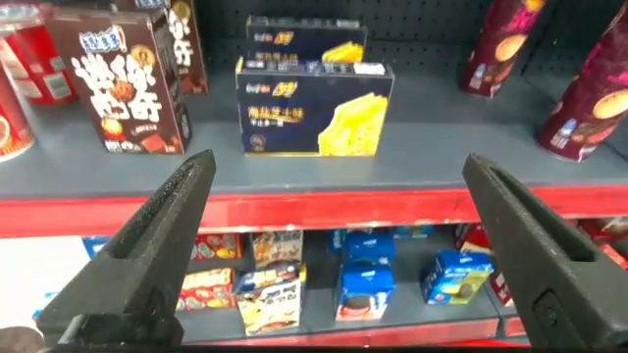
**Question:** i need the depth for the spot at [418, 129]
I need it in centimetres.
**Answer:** about 46.0 cm

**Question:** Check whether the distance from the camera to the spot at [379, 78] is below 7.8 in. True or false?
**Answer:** false

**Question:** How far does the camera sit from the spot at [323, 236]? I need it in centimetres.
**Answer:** about 78.9 cm

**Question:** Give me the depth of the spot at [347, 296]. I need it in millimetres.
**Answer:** about 607 mm

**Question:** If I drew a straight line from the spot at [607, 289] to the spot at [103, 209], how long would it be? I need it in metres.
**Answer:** about 0.380 m

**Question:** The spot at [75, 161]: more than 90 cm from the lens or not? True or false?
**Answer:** false

